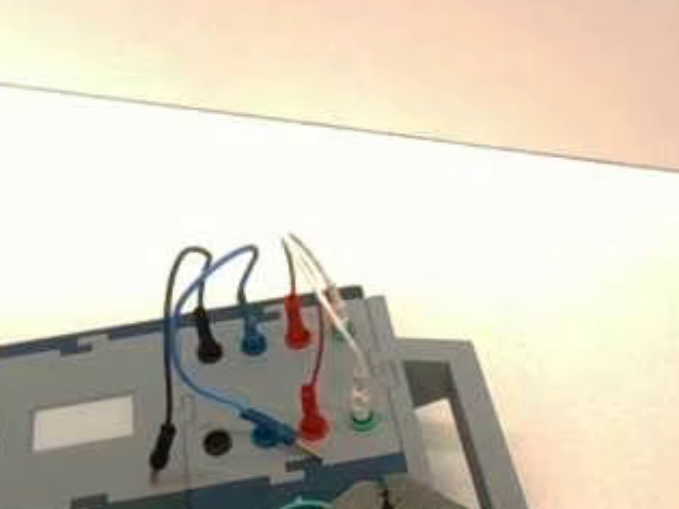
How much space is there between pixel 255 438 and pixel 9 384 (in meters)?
0.136

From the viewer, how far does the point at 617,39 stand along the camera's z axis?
618mm

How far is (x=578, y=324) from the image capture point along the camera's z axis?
573 millimetres

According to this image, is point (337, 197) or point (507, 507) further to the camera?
point (337, 197)

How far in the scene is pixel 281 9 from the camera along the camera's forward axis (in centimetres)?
68.2

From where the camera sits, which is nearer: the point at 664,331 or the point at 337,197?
the point at 664,331

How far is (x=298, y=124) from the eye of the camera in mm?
748

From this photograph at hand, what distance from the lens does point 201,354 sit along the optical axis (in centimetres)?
46.6

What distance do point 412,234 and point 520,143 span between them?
120 millimetres

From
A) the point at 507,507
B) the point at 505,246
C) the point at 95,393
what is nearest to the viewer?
the point at 507,507

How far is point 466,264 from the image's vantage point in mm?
619

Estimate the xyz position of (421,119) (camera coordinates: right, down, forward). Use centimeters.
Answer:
(6.2, -10.1, 71.1)

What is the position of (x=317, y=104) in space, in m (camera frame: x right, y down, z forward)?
(-0.017, -0.115, 0.731)

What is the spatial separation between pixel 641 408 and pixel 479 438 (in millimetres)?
151

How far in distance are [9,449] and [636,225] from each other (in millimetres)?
428

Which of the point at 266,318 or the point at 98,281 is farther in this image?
the point at 98,281

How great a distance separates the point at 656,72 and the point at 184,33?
34.7 cm

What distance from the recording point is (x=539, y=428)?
0.519 m

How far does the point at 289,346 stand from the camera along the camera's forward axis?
0.466 meters

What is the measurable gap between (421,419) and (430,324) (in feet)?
0.309

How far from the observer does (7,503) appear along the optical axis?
0.412m

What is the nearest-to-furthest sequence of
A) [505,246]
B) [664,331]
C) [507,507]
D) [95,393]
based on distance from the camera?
[507,507] → [95,393] → [664,331] → [505,246]

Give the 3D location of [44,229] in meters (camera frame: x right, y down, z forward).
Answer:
(-0.218, -0.017, 0.682)
